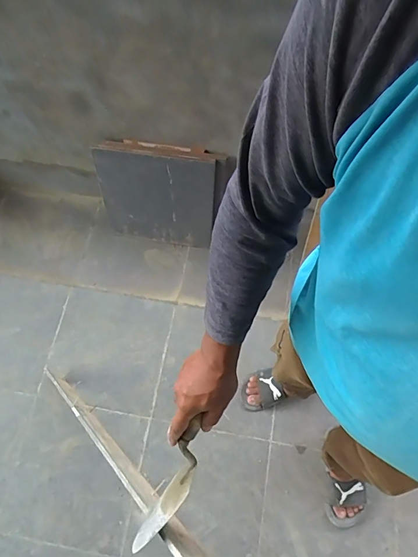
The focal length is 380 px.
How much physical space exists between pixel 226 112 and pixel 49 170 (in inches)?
32.60

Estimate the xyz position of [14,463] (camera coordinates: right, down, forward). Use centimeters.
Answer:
(-63.8, 60.7, 123.9)

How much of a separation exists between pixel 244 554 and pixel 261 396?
46.3cm

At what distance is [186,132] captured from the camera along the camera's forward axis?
110.8cm

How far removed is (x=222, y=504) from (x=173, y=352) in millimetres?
505

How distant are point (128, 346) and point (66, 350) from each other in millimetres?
219

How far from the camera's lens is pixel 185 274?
4.855 feet

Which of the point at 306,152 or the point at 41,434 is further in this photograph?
the point at 41,434

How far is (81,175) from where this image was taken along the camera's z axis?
152.9 cm

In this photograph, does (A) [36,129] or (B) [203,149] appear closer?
(B) [203,149]

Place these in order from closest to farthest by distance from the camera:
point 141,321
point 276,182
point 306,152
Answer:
point 306,152 → point 276,182 → point 141,321

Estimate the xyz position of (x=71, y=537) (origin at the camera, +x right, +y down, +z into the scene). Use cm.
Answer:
(-42.4, 80.2, 117.0)

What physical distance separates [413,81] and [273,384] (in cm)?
115.4

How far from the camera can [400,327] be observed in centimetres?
25.8

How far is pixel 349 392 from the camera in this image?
356mm

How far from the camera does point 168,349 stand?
133.6cm

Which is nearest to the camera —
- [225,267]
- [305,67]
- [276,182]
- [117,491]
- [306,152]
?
[305,67]

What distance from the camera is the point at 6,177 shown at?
1.588 metres

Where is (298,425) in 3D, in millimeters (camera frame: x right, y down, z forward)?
(294, 486, 1245)

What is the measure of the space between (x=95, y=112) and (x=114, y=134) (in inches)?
3.52

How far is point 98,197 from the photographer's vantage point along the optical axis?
64.12 inches

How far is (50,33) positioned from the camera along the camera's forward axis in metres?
0.850

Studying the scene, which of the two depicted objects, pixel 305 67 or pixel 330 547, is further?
pixel 330 547
